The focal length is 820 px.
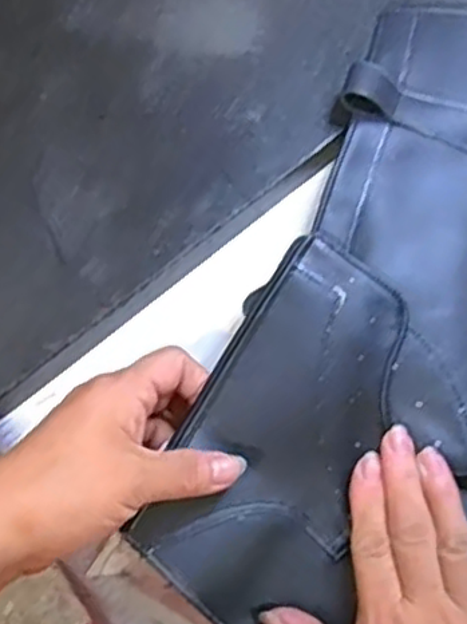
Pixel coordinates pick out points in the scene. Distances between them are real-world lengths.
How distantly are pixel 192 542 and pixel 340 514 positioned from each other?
6.9 centimetres

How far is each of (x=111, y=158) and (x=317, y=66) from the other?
12.3 centimetres

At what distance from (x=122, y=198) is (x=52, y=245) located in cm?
4.2

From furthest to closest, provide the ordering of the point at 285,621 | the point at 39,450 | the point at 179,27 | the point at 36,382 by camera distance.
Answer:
the point at 179,27, the point at 36,382, the point at 285,621, the point at 39,450

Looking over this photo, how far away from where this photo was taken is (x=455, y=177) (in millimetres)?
416

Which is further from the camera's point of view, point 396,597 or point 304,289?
point 304,289

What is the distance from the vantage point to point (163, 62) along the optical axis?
1.464ft

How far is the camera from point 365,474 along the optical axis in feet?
1.230

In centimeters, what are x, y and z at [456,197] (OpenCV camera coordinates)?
(11.5, -5.9, 41.4)

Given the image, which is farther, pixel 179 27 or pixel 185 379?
pixel 179 27

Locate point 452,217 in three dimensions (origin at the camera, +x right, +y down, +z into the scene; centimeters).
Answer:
(11.2, -4.8, 41.1)

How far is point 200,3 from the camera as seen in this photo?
45.6 centimetres

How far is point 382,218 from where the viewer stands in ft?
1.336

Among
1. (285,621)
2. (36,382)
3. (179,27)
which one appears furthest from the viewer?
(179,27)

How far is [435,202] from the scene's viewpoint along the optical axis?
0.412 meters

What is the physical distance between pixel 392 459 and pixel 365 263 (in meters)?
0.095

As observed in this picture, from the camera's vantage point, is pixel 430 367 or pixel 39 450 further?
pixel 430 367

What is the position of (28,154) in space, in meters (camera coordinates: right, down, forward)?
(-0.107, -0.083, 0.432)

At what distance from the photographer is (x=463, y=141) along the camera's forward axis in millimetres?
419

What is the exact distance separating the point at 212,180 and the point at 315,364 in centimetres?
11.2

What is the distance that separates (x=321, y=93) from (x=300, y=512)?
21.9 centimetres

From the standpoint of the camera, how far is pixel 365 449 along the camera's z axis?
38.2 cm

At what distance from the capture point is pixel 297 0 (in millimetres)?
454
